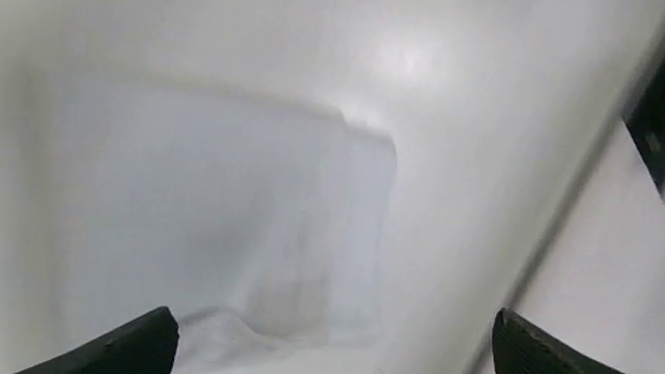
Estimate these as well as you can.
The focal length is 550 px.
Prompt: Project the fingertip-to-white fabric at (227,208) vector onto the approach axis: how long is it in cm? Round it. Format: JSON
Response: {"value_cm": 15}

Prompt: Which way to the white fabric from the tool tip, left or right? Format: JSON
Response: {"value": "left"}

